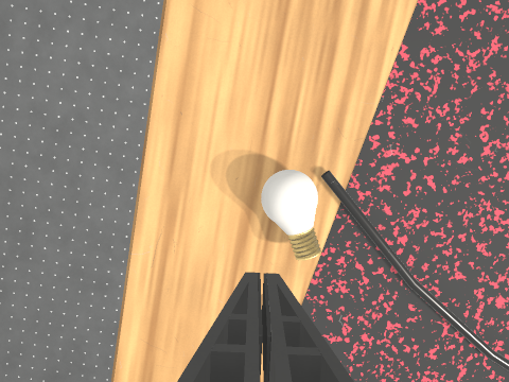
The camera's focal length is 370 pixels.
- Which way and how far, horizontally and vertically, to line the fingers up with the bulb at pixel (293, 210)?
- right: 16mm and up: 14mm
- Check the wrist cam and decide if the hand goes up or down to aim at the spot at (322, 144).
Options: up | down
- up
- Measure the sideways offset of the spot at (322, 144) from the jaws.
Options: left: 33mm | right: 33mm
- right: 33mm
